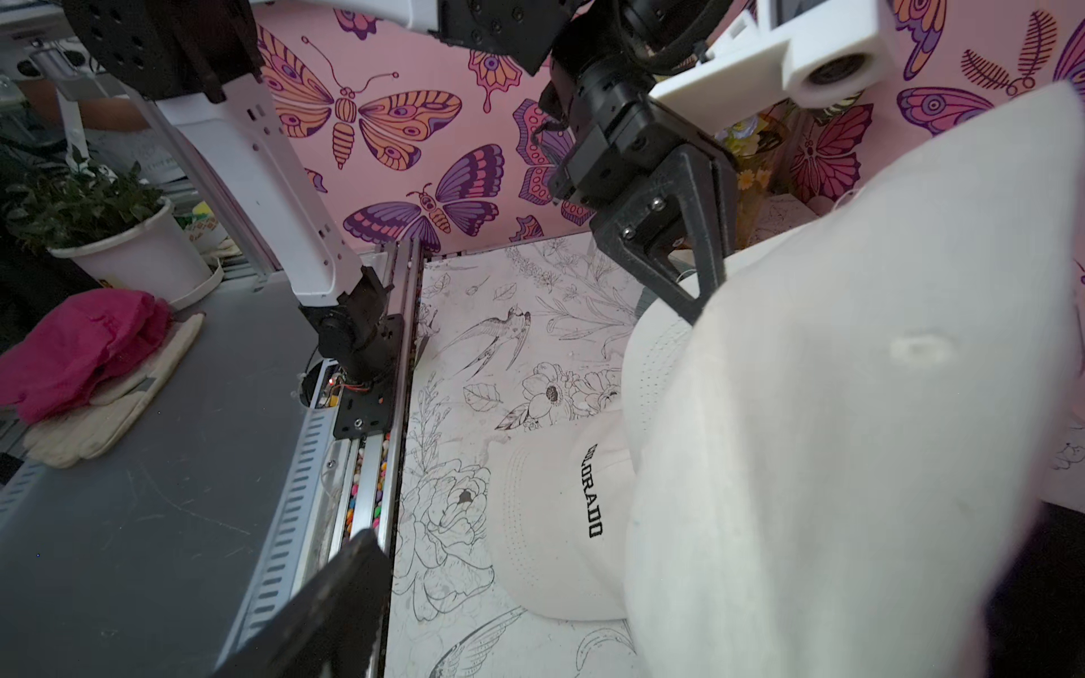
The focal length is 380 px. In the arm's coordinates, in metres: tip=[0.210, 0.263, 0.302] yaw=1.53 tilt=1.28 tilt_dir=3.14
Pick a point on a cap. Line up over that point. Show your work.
Cap: at (559, 478)
Spot straight below the gripper: below the picture
Gap right in the picture ≈ -0.006 m
Gap up in the picture ≈ 0.165 m
Picture right, in the arm's axes = (cos(yaw), sin(yaw)) = (cos(1.53), sin(1.53)) = (0.041, 0.999)
Picture up, in the arm's axes = (-sin(yaw), cos(yaw)) = (-0.999, 0.041)
Move = gap right × picture right + gap up × picture up = -0.006 × (0.041, 0.999) + 0.165 × (-0.999, 0.041) = (-0.165, 0.001) m
Target = tip + move = (0.210, 0.263) + (-0.165, 0.001) = (0.045, 0.264) m
Length of the move = √((-0.165)² + 0.001²) = 0.165 m
Lined up to begin with (within 0.02 m)? 0.165 ≥ 0.02, so no
